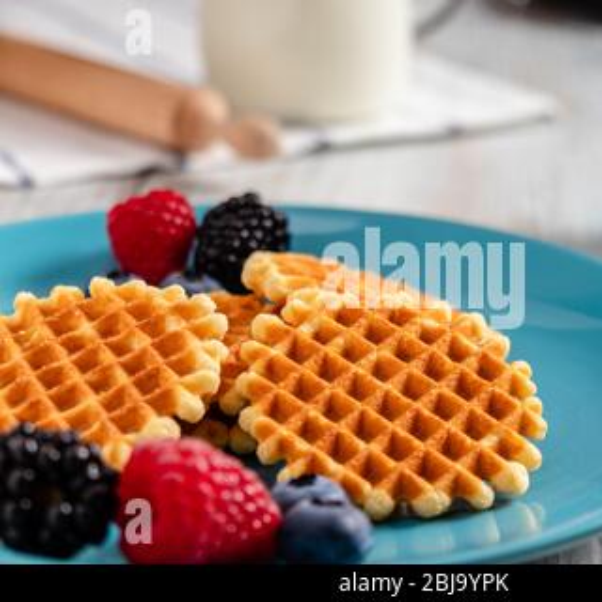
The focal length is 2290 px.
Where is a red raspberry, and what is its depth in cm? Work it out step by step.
Location: (194, 506)
Edges: (119, 486), (277, 529)
Apparent size = √((277 − 119)² + (529 − 486)²) = 164 px
Physical size ≈ 2.4 cm
Depth = focal length × physical size / apparent size = 2290 × 2.4 / 164 = 33.5 cm
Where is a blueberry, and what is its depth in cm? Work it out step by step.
Location: (324, 533)
Edges: (281, 535), (371, 531)
Apparent size = √((371 − 281)² + (535 − 531)²) = 90 px
Physical size ≈ 1.3 cm
Depth = focal length × physical size / apparent size = 2290 × 1.3 / 90 = 33.1 cm
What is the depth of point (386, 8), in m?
0.594
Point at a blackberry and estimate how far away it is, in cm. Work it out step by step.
Location: (237, 237)
Edges: (198, 271), (271, 207)
Apparent size = √((271 − 198)² + (271 − 207)²) = 97 px
Physical size ≈ 1.9 cm
Depth = focal length × physical size / apparent size = 2290 × 1.9 / 97 = 44.9 cm
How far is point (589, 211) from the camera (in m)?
0.565
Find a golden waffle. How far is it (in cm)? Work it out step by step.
Location: (392, 403)
Edges: (241, 354), (538, 452)
Apparent size = √((538 − 241)² + (452 − 354)²) = 313 px
Physical size ≈ 5.3 cm
Depth = focal length × physical size / apparent size = 2290 × 5.3 / 313 = 38.8 cm
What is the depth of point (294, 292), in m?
0.410
